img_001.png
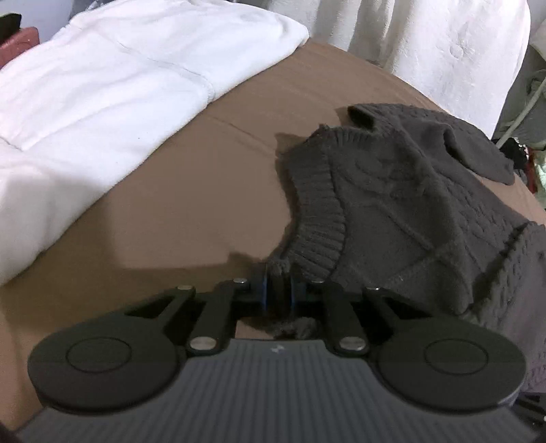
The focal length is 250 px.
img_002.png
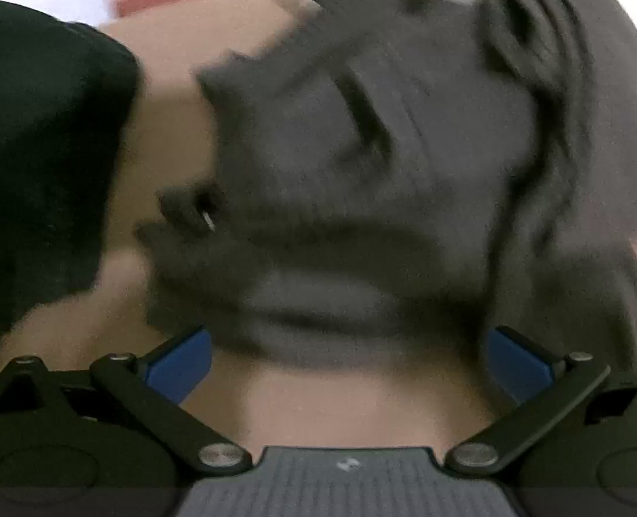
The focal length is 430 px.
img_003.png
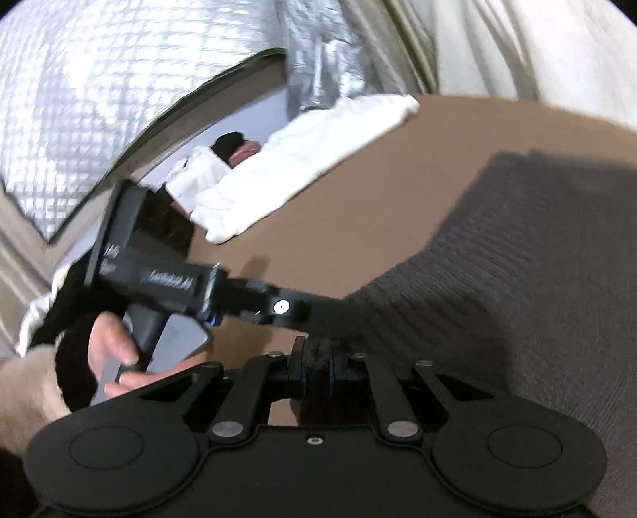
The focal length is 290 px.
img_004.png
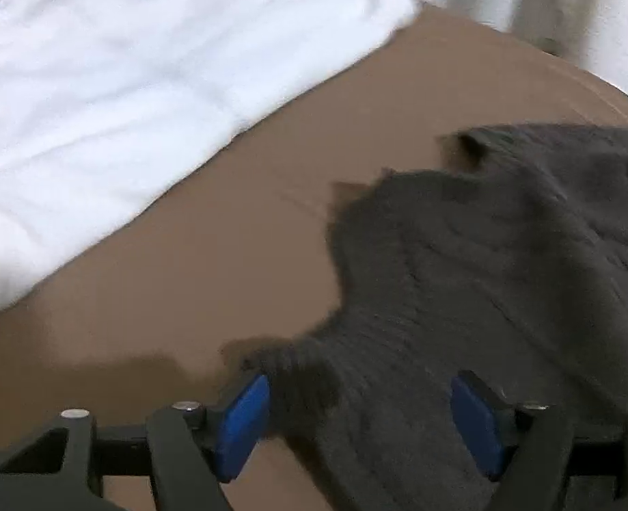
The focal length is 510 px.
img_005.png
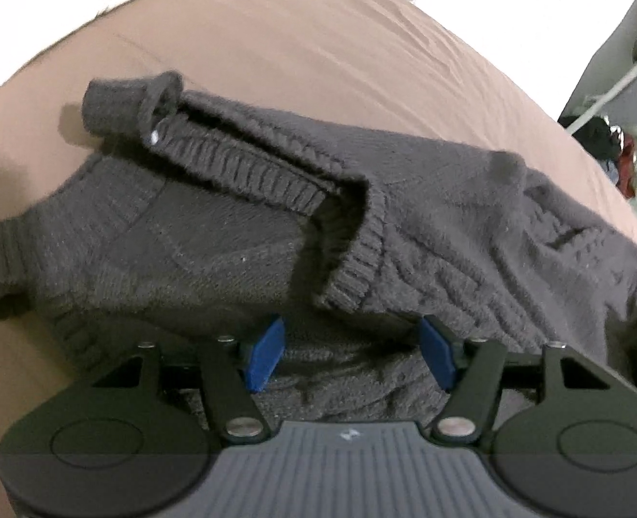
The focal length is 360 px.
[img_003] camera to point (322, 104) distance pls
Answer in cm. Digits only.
106.8
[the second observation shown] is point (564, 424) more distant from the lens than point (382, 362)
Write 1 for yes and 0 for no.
0
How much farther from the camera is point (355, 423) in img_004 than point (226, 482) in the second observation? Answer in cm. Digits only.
14.9
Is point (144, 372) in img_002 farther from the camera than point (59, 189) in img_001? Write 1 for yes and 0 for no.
0
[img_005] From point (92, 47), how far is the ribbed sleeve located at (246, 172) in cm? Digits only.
15.9
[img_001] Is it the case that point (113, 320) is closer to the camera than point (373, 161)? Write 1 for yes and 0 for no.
1
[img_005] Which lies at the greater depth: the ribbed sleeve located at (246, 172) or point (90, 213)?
ribbed sleeve located at (246, 172)
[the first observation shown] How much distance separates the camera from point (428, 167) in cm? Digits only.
21.8
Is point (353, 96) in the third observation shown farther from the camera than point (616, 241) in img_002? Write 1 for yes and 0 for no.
1
